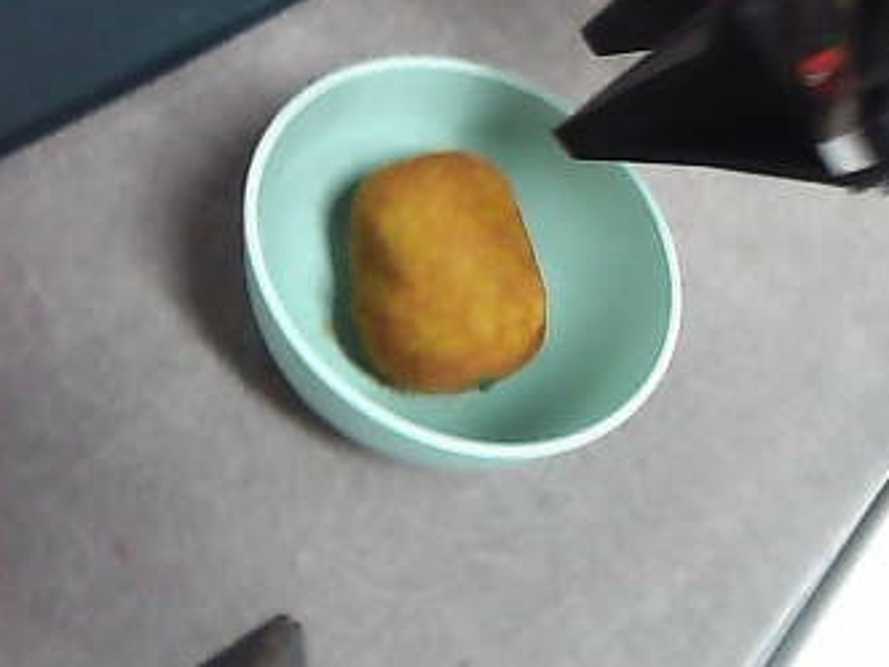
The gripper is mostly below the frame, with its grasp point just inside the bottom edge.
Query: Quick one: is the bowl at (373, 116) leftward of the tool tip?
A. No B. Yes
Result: B
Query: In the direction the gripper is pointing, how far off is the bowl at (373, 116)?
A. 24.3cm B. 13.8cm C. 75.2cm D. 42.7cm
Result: A
